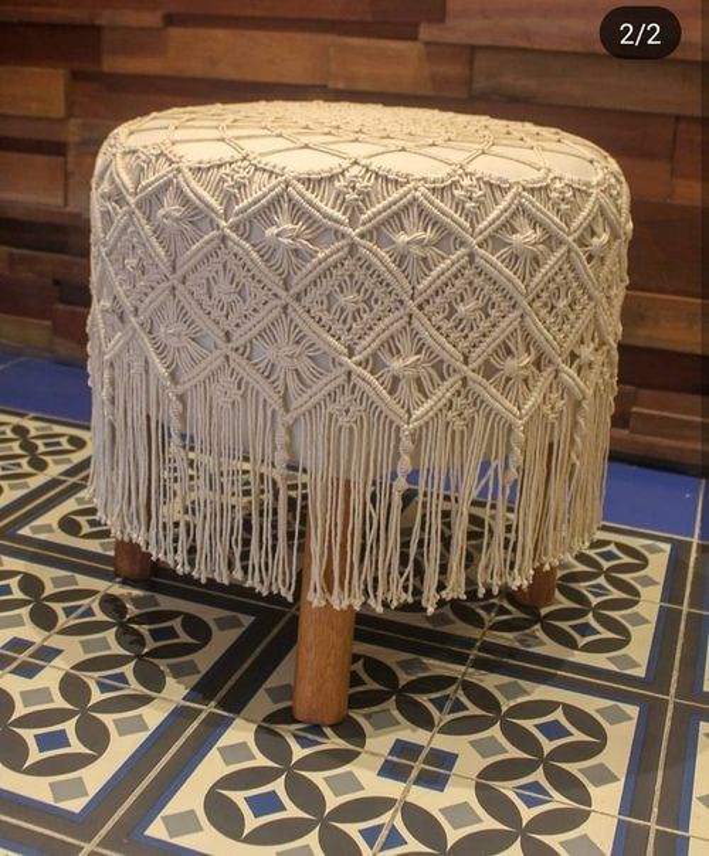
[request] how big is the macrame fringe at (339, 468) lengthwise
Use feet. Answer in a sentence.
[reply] At its longest, the macrame fringe at (339, 468) measures roughly 1.3 feet.
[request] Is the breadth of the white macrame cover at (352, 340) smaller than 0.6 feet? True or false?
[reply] False.
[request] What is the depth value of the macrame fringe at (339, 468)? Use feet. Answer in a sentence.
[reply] The distance from the camera to the macrame fringe at (339, 468) is 4.2 feet.
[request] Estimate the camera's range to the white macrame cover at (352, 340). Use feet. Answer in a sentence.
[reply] The white macrame cover at (352, 340) appears at a camera distance of 4.2 feet.
